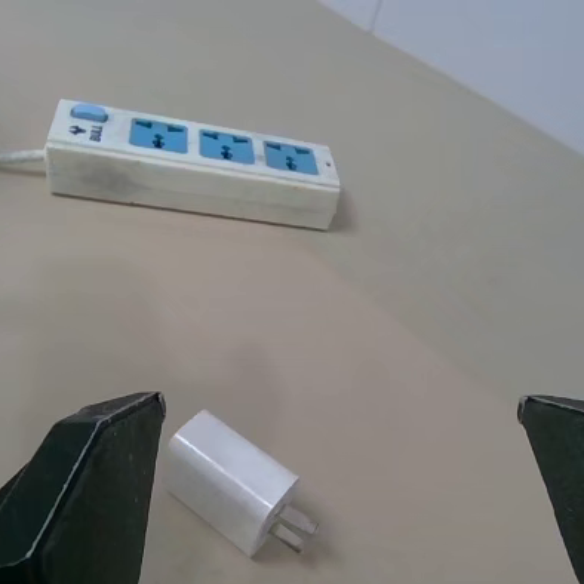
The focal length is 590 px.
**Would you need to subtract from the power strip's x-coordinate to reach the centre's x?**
no

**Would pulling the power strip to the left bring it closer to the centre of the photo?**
no

